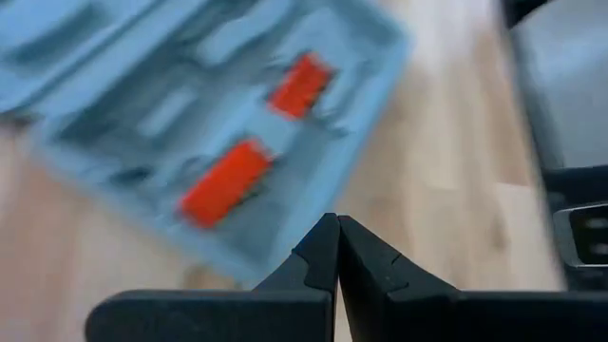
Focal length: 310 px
How much jaw opening does the orange bit holder at (216, 194) require?
21 mm
How far off is the orange bit holder at (216, 194) from whoever took this picture?
A: 155 mm
B: 60 mm
C: 37 mm
D: 96 mm
A
What is the longest dimension of the orange bit holder at (216, 194)?
A: 207 mm
B: 411 mm
C: 104 mm
D: 52 mm
D
